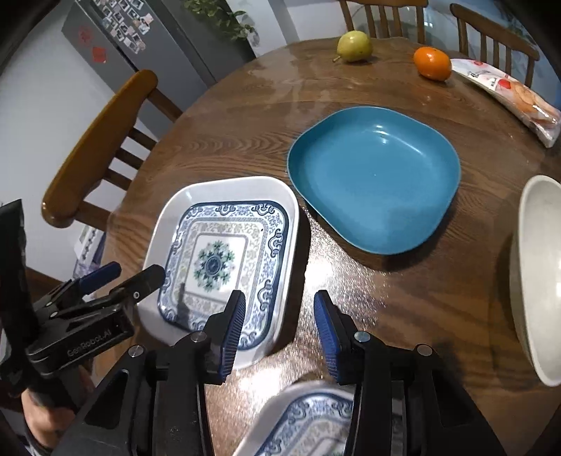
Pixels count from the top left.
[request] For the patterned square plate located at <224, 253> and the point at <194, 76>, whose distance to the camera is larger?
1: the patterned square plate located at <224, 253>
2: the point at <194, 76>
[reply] 2
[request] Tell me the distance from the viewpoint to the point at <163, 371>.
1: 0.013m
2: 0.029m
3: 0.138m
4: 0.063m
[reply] 4
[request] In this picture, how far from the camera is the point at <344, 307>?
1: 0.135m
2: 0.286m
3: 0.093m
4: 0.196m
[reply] 1
